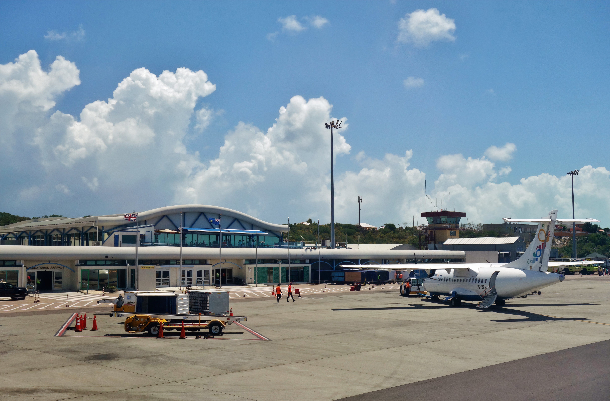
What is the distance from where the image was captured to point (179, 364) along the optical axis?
1948cm

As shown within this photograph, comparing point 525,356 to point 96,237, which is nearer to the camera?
point 525,356

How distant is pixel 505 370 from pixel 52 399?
1544 centimetres

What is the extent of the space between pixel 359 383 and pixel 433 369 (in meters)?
3.79

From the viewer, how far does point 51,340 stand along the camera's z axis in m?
25.3

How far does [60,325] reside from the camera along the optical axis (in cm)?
3086

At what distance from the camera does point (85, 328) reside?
29.3 m

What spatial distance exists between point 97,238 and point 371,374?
192ft

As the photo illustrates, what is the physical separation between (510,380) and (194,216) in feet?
216

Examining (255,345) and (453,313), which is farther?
(453,313)

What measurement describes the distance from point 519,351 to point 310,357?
9.62 meters

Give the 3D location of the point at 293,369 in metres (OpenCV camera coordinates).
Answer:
(-0.45, 6.43, 18.75)

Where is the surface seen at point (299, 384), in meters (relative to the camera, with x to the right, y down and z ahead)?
(-0.18, 6.15, 16.42)

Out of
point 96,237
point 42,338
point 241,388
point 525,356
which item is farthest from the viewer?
point 96,237

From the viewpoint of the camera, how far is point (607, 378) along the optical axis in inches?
671

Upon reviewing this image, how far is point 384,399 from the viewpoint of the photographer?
14641mm

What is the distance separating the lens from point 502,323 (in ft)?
107

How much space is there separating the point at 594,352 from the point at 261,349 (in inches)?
592

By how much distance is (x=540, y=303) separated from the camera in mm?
46406

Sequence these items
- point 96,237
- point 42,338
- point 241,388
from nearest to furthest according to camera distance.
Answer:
point 241,388, point 42,338, point 96,237

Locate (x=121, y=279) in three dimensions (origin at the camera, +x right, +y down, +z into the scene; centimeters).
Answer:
(-2250, 972, 6034)

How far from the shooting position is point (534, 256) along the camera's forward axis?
126 ft

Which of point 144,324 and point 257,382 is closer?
point 257,382
